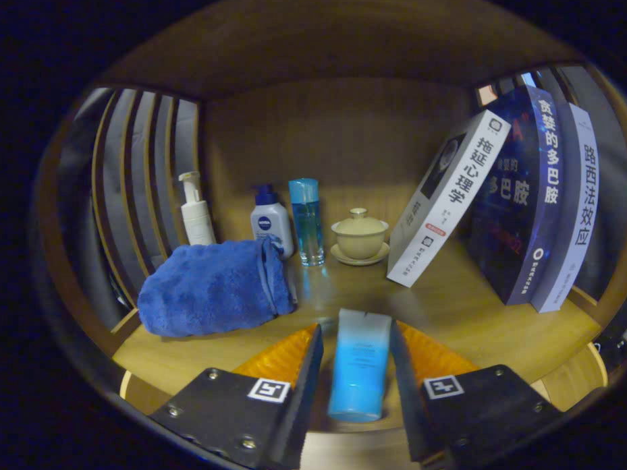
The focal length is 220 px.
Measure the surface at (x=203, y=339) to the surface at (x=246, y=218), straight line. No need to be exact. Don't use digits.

twenty-six centimetres

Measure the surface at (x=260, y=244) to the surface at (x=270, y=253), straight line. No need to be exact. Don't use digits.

two centimetres

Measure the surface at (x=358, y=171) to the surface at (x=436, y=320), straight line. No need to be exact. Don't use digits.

twenty-eight centimetres

